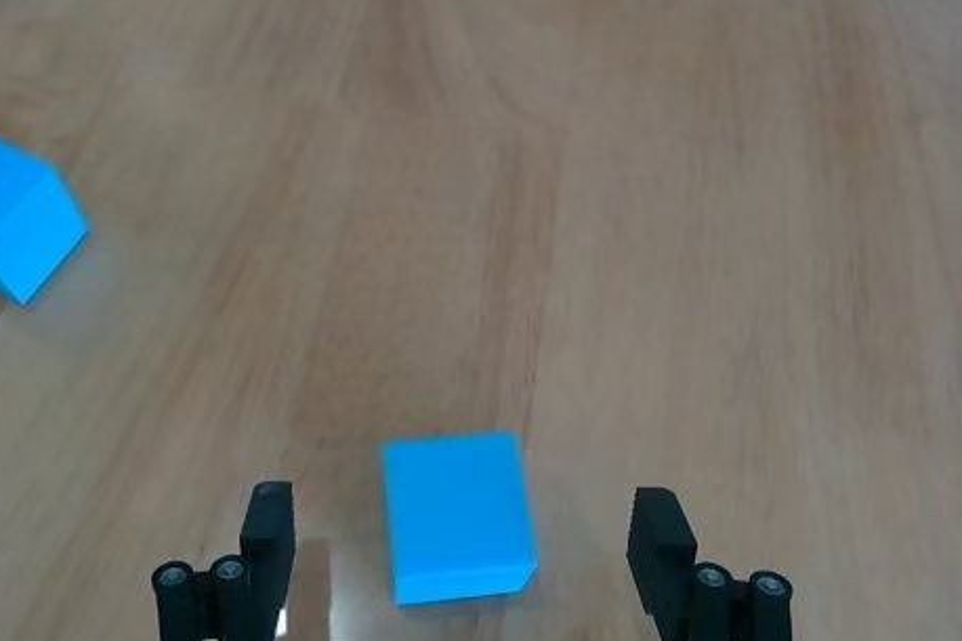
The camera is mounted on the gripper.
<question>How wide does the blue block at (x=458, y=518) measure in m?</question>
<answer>0.030 meters.</answer>
